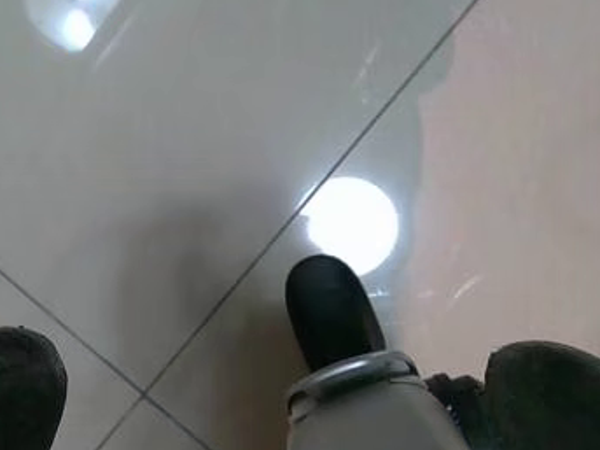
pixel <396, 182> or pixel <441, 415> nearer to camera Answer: pixel <441, 415>
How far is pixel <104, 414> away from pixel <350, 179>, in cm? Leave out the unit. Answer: 31.1
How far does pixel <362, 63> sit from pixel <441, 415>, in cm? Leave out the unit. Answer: 44.8
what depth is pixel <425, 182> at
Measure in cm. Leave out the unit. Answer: 64.2
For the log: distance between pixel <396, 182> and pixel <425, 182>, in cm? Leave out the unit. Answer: 2.5
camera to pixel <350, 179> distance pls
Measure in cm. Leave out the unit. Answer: 64.5
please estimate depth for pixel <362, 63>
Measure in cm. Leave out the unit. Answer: 64.0
